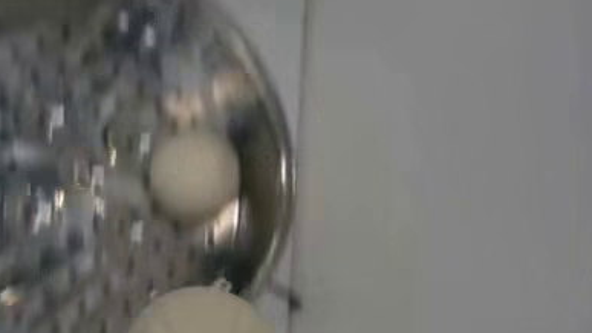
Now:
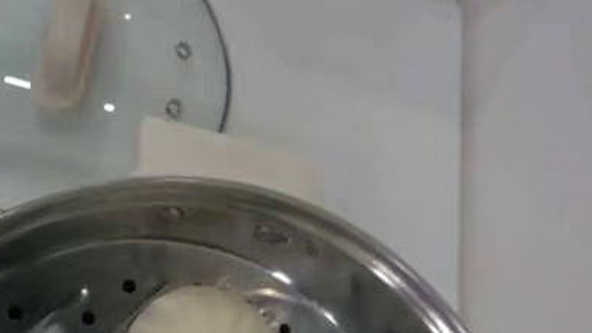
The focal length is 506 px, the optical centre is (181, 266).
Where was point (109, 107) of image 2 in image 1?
out of view
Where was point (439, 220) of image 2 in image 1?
[286, 74]
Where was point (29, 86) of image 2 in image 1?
out of view
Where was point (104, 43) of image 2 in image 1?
out of view
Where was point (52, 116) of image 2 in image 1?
out of view
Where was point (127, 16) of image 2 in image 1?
out of view
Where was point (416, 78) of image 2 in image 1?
out of view
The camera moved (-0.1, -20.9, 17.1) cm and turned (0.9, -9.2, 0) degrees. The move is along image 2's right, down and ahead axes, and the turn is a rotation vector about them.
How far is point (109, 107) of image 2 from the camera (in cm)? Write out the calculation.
Same point in image 1: out of view, so can't triangulate
Estimated depth ≈ 41.7 cm
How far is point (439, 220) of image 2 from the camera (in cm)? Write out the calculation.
Same point in image 1: (286, 74)
Lens distortion: small
With the camera's turn undone = (286, 74) rotated by (-0.9, 9.2, 0) degrees = (374, 74)
Disparity in y = 74 - 220 = -146 px
Pixels from centre = 74 - 266 = -192 px
Depth = (focal length · move down - pixels from centre · move ahead) / disparity = (506 · (-20.9) - (-192) · 17.1) / (-146) = (-10575.4 - (-3283.2)) / (-146) = -7292.2 / (-146) = 49.9 cm
